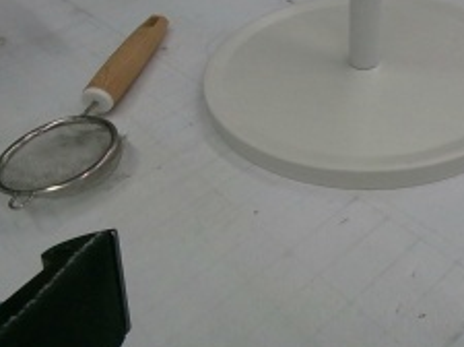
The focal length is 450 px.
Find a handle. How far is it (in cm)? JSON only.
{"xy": [108, 87], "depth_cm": 28.9}
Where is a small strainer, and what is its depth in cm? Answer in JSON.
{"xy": [64, 155], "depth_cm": 27.0}
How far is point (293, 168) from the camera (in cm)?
23.5
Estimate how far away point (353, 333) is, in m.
0.179
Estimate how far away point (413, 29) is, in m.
0.313
